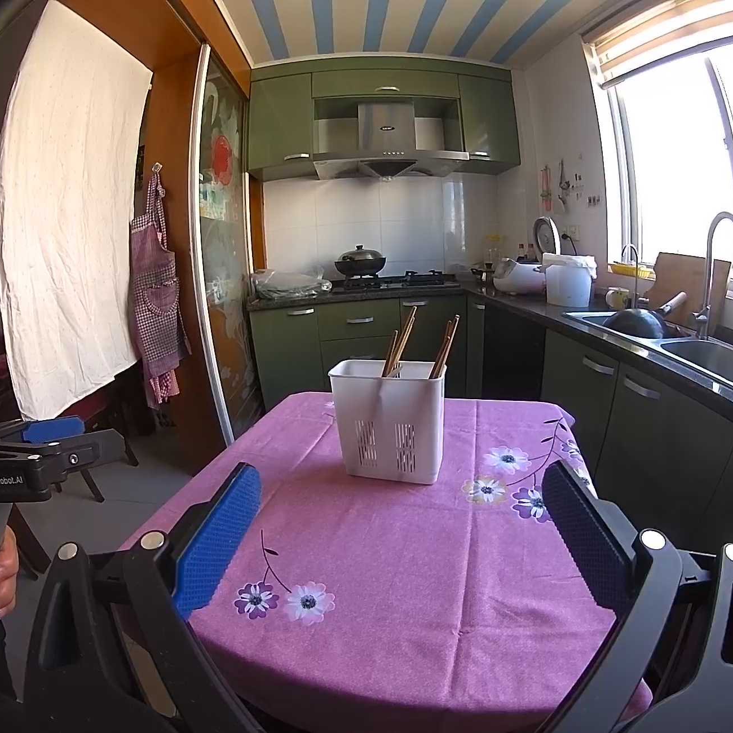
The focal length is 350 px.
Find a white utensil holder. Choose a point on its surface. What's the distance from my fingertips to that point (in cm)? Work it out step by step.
Where the fingertips would meet: pixel (399, 468), depth ≈ 12.9 cm
White utensil holder: pixel (389, 418), depth ≈ 43.4 cm
Forward = object depth - fingertip depth = 43.4 - 12.9 = 30.5 cm
Right of the fingertips ≈ -1.1 cm
Down from the fingertips ≈ 2.2 cm
Distance = √(forward² + right² + down²) = √(30.5² + (-1.1)² + 2.2²) = 30.6 cm
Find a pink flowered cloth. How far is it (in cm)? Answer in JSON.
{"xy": [395, 606], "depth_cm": 27.8}
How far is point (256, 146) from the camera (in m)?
1.683
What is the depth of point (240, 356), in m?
1.780
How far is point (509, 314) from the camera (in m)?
1.454
